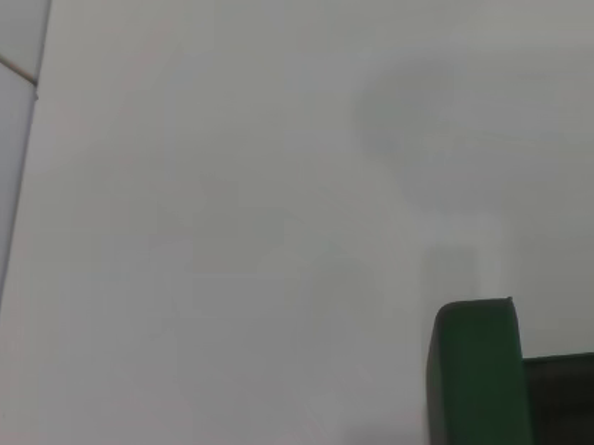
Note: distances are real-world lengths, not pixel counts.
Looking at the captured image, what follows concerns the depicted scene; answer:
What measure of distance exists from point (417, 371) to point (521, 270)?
0.151 feet

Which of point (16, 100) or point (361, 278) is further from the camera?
point (16, 100)

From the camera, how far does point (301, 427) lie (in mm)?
290

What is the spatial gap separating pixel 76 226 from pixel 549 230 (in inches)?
7.69

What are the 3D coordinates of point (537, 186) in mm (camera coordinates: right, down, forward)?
(77, -12, 282)

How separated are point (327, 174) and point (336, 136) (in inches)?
0.61

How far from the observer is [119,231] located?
35.6cm

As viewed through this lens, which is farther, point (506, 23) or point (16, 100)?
point (16, 100)

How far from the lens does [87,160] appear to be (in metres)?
0.378

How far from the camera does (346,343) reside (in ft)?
0.961

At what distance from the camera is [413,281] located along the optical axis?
289 millimetres

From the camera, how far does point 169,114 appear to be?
14.41 inches

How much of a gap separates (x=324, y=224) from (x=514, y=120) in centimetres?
7.4

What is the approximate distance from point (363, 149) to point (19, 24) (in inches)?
7.14

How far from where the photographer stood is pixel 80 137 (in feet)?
1.263

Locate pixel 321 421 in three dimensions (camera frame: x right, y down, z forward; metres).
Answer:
(0.008, 0.066, 0.287)

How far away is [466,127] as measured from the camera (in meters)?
0.300

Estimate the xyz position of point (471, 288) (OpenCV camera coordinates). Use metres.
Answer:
(0.056, 0.021, 0.281)

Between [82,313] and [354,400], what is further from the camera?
[82,313]

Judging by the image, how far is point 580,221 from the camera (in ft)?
0.894

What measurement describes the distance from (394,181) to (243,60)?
92mm
